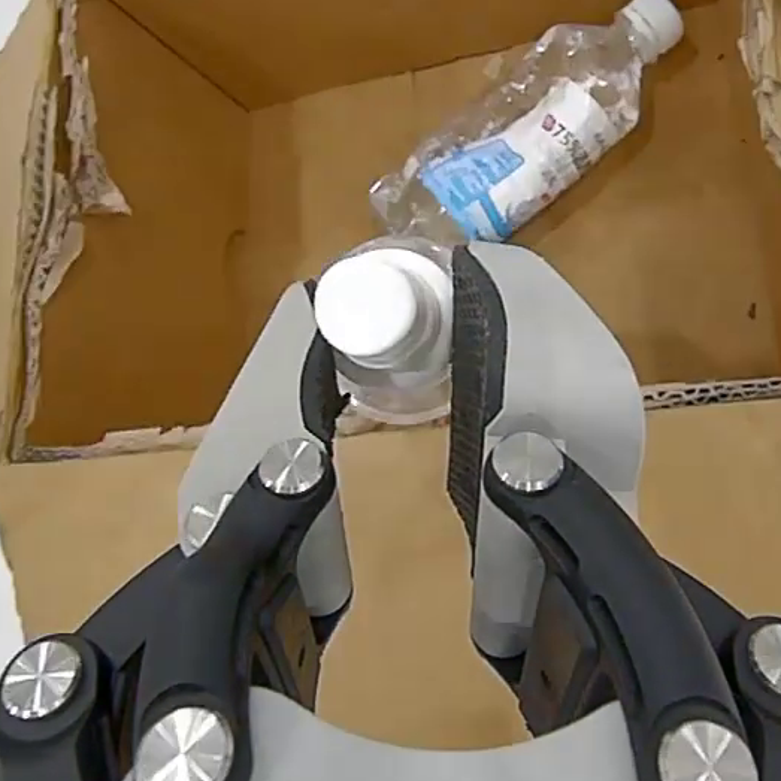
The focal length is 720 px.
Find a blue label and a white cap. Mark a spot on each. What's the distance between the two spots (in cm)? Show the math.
Blue label: pixel (462, 181), depth ~ 35.5 cm
White cap: pixel (654, 21), depth ~ 35.5 cm
Gap in the image plane ~ 12.8 cm
Depth gap = 35.5 - 35.5 = 0.0 cm
Total distance = sqrt(gap in the image plane**2 + depth gap**2) = sqrt(12.8**2 + 0.0**2) = 12.8 cm
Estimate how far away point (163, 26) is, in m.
0.39
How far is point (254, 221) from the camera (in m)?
0.45
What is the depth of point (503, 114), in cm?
38.5
